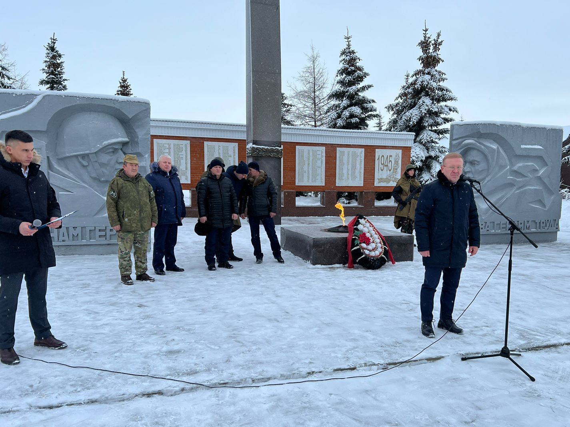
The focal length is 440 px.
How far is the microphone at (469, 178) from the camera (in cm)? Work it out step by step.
Edges: (460, 175), (479, 184)
Actual size parallel to the image plane: about 18.6 cm
Size in pixels = sqrt((479 - 460)^2 + (184 - 175)^2) = 21 px
Depth = focal length * actual size / size in pixels = 440 * 18.6 / 21 = 389.7 cm
